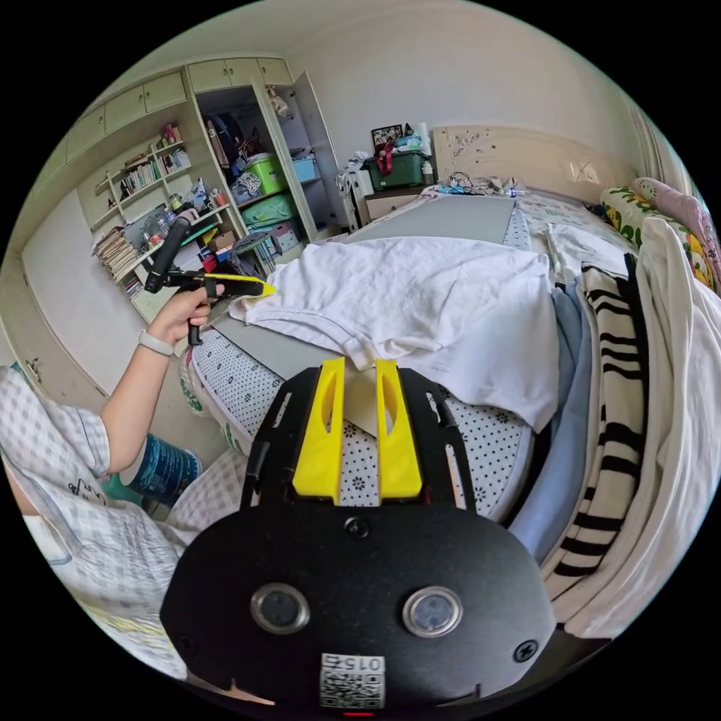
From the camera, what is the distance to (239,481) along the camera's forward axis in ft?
1.005

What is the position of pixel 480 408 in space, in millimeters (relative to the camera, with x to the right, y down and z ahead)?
(113, 41, 184)

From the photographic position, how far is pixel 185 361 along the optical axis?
40.7 cm

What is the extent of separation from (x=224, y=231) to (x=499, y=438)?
8.979 feet

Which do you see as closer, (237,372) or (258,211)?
(237,372)

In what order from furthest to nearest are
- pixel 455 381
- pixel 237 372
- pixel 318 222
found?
pixel 318 222 > pixel 237 372 > pixel 455 381

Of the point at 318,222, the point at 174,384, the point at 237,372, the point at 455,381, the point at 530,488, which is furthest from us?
the point at 318,222

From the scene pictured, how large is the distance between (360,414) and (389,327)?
0.124 metres

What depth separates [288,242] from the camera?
230.5 centimetres

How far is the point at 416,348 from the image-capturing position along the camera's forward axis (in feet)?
0.774

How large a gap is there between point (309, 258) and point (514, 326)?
481mm

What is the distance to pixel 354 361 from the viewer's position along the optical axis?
237 mm

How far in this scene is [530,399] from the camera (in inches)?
6.74

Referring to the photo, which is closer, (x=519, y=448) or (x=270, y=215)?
(x=519, y=448)

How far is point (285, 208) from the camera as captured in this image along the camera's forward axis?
2.000 meters

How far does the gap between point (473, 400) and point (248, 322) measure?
1.231 ft

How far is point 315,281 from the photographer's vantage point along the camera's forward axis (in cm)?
39.4

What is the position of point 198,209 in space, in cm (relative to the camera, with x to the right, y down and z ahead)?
(-170.6, -161.7, 143.4)

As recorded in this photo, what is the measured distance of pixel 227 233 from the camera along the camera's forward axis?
66.54 inches

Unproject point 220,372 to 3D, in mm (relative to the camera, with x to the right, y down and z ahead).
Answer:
(-237, 10, 306)

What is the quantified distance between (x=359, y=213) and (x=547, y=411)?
2433mm

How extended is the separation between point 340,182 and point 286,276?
2066mm

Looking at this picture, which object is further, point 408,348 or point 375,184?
point 375,184
